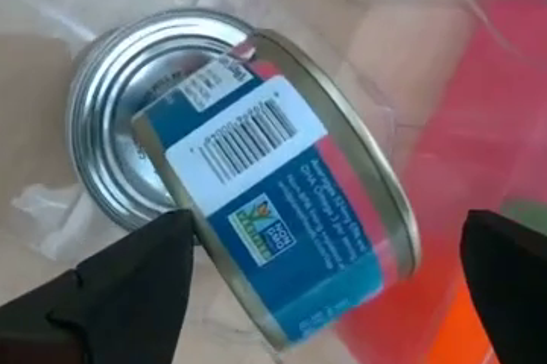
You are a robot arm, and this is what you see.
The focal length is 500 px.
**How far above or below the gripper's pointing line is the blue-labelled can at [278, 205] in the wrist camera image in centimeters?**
Target offset 0.6 cm up.

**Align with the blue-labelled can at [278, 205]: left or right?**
The answer is left.

